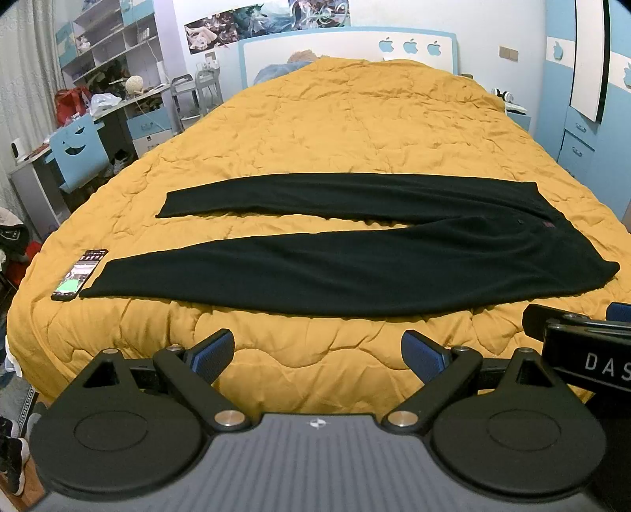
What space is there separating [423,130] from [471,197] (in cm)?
48.2

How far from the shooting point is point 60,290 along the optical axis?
424 mm

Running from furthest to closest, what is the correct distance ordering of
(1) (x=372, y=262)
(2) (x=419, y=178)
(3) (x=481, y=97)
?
(3) (x=481, y=97)
(2) (x=419, y=178)
(1) (x=372, y=262)

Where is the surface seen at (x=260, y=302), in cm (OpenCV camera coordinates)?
(-6.4, 4.8, 35.2)

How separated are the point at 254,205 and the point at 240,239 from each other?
0.477ft

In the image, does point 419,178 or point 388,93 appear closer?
point 419,178

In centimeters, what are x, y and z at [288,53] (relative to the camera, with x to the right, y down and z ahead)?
(-17.7, -149.8, 173.4)

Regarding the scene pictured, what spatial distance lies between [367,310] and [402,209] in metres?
0.267

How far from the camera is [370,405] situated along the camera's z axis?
10.97 inches

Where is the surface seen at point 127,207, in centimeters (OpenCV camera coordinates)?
(-49.8, -14.9, 67.5)

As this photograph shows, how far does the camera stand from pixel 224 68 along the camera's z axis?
73.18 inches

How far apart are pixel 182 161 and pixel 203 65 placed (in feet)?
5.507

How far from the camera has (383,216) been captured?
20.44 inches

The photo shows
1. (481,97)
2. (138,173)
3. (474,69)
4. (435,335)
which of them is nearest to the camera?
(435,335)

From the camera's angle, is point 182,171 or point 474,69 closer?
point 182,171

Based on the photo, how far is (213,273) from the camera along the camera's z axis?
40.0 cm

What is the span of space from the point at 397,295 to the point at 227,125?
1000mm

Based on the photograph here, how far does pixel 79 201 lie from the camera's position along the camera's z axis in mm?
1753

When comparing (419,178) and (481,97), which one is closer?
(419,178)

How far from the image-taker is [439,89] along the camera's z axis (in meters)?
1.264

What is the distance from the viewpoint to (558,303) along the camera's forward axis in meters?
0.302

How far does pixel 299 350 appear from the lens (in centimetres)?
30.9

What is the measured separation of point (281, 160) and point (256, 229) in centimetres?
32.7
